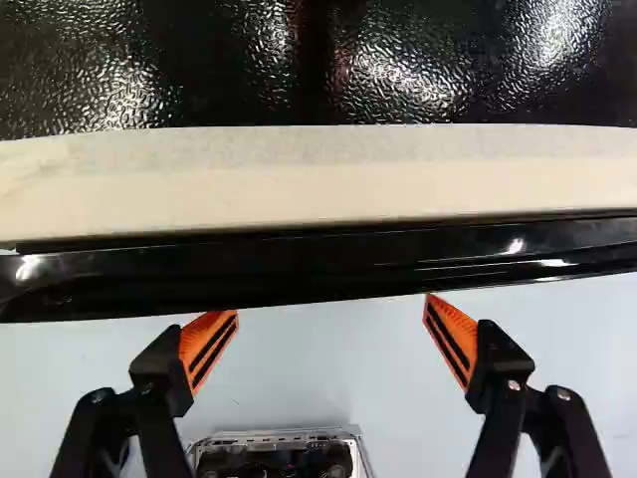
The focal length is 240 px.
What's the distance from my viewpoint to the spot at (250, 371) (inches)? Roughly 33.9 in.
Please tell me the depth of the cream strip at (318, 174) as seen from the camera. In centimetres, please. Roughly 11.9 cm.
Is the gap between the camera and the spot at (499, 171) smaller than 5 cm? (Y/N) N.
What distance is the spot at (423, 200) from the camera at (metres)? Roughly 0.126 m.
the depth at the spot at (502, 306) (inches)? Roughly 37.1 in.
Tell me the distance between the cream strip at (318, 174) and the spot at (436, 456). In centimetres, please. Roughly 119.2 cm.
